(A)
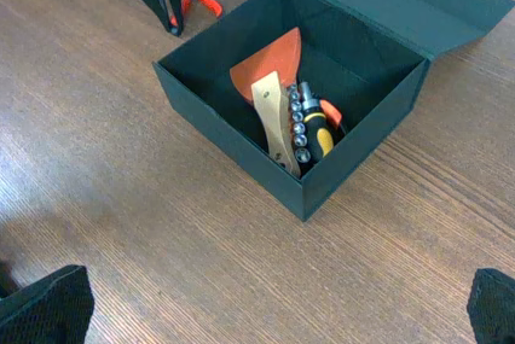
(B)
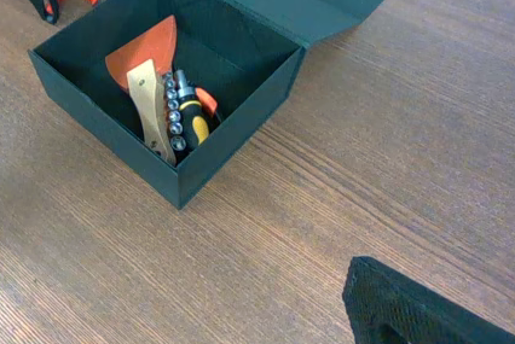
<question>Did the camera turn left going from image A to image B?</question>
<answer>No.</answer>
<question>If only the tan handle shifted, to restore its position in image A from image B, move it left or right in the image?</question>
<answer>Right.</answer>
